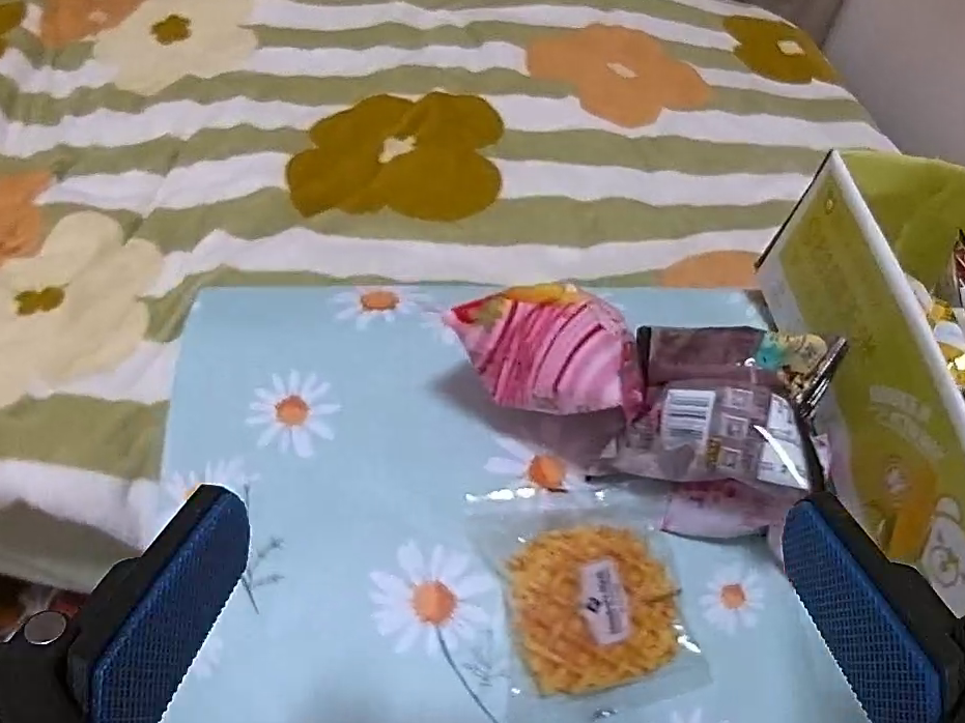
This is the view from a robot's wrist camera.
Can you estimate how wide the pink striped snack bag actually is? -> I'd put it at 8.5 centimetres.
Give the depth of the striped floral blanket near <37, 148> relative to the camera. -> It's roughly 67.0 centimetres from the lens.
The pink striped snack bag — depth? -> Depth: 30.3 centimetres.
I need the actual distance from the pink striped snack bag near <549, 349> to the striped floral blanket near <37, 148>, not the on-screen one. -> It's about 80.2 centimetres.
